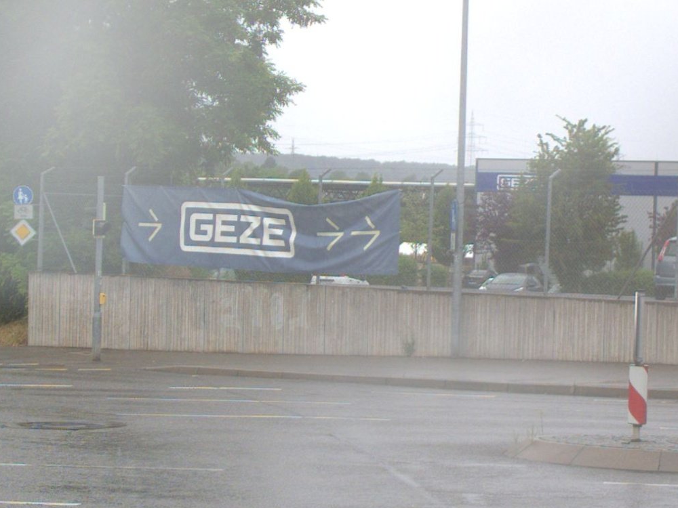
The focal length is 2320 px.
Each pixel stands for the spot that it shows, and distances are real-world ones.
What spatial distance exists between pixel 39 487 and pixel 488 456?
4598 millimetres

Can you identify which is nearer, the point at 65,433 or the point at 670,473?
the point at 670,473

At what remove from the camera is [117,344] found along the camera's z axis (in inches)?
1625

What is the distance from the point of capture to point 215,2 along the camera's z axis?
159ft

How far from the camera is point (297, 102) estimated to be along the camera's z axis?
49216 mm

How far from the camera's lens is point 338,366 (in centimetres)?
3684

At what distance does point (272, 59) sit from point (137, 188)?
4988 millimetres

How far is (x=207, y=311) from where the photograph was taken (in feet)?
144

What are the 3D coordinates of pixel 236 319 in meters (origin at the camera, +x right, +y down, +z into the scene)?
(-1.92, 1.22, 43.40)

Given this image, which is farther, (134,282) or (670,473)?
(134,282)

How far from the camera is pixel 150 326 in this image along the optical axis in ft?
148

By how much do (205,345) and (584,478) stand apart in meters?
26.3

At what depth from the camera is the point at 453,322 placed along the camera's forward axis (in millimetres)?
40029

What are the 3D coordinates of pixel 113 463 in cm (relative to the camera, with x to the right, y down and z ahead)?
(-182, 168, 1867)

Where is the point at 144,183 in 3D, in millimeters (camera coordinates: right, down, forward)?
(-3786, -1359, 45253)

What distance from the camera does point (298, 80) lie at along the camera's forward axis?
1922 inches

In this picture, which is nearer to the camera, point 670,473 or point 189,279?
point 670,473

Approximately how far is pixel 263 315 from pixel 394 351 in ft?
10.5

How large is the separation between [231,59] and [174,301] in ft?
19.4

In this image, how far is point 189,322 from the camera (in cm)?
4431

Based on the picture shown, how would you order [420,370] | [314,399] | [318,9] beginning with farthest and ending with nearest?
[318,9]
[420,370]
[314,399]

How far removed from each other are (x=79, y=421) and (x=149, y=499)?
871 cm

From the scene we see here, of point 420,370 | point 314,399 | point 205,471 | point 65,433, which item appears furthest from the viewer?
point 420,370
